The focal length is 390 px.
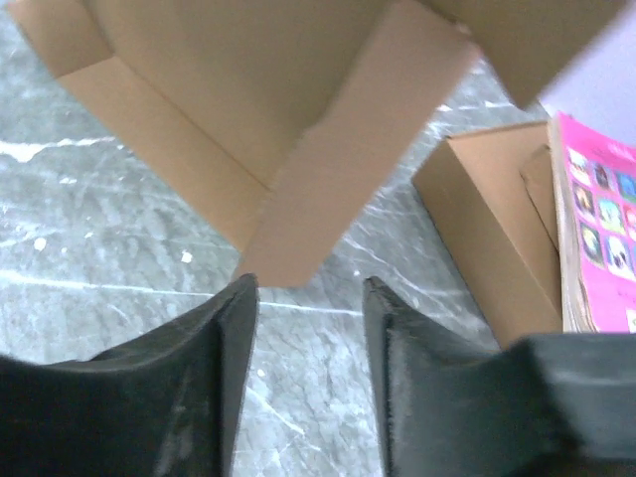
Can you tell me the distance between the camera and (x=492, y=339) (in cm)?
32.4

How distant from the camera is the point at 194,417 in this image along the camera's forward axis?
0.262 ft

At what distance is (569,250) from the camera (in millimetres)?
257

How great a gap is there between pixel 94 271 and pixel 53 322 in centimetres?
3.9

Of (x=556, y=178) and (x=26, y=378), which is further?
(x=556, y=178)

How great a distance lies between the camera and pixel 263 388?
0.26 m

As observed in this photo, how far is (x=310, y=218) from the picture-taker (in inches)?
8.65

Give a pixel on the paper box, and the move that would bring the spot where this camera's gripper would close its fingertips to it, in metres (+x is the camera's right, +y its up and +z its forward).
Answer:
[339, 169], offset (0.010, 0.050, 0.044)

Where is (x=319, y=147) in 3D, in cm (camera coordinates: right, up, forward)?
(-0.3, 3.9, 17.5)

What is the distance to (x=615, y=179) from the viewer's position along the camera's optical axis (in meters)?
0.31

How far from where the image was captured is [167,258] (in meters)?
0.28

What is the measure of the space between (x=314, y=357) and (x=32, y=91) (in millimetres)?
308

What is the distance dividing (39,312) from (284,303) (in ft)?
0.51

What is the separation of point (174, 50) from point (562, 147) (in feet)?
1.01

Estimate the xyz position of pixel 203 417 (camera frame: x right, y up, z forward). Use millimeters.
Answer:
(-27, -40, 86)

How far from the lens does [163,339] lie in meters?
0.09

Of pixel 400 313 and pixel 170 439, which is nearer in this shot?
pixel 170 439

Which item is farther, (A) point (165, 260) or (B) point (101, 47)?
(B) point (101, 47)
